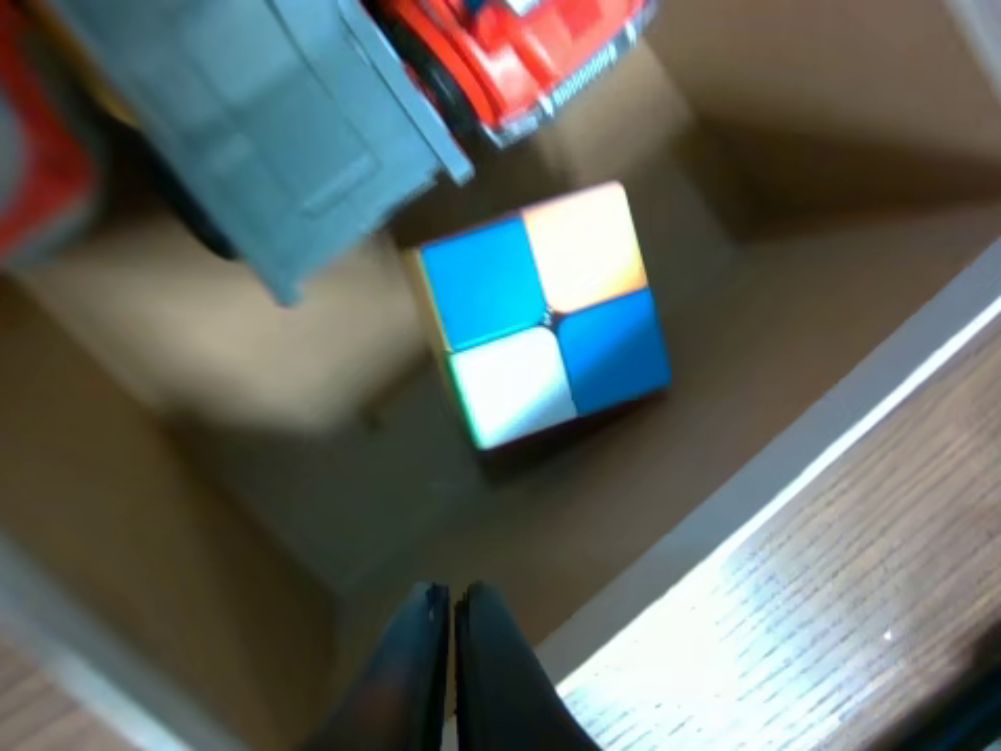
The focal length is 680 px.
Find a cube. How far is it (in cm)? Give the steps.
Position in the image: (536, 303)
Edges: (440, 352), (644, 281)
Span in the image = √((644 − 440)² + (352 − 281)²) = 216 px
Real span ≈ 5.0 cm
Depth = focal length × real span ÷ span in the image = 680 × 5.0 ÷ 216 = 15.7 cm
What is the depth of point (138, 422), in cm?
18.4
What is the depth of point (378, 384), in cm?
20.5
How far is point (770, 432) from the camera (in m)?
0.13
